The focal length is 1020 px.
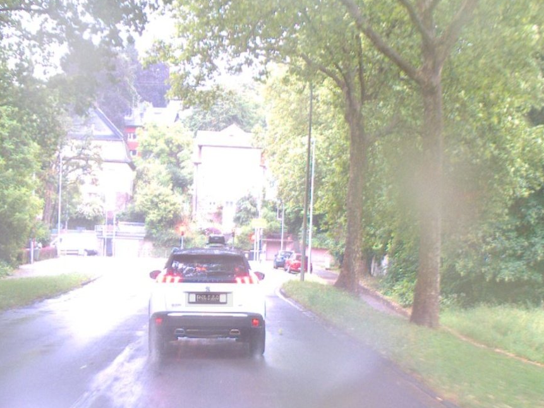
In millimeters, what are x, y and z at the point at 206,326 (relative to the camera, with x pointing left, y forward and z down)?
(919, 14375, 1649)

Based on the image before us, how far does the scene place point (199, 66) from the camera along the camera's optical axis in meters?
39.4

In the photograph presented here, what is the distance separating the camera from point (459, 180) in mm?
40479

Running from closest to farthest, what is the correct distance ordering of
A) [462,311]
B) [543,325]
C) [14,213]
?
[543,325], [462,311], [14,213]

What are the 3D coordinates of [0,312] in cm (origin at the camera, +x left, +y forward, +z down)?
(634, 2368, 241)

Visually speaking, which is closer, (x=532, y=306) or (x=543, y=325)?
(x=543, y=325)

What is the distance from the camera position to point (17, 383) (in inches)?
441

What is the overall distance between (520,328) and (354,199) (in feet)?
25.2

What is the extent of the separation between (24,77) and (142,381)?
1030 inches

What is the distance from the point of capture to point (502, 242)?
46.1 metres

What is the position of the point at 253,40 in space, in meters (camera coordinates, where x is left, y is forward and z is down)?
(0.60, 33.29, -5.02)

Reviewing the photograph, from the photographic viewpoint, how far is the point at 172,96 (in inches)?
1613

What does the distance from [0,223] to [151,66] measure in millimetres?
16127

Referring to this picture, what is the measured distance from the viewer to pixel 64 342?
14.2 metres

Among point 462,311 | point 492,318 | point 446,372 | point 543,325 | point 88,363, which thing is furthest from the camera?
point 462,311

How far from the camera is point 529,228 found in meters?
47.1

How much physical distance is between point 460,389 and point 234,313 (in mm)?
4283

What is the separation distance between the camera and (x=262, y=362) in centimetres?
1437

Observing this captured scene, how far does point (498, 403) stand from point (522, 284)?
40189mm

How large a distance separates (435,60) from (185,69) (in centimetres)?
1777

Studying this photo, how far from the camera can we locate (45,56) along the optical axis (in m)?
34.0

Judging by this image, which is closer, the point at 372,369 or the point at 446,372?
the point at 446,372

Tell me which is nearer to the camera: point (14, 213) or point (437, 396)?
point (437, 396)
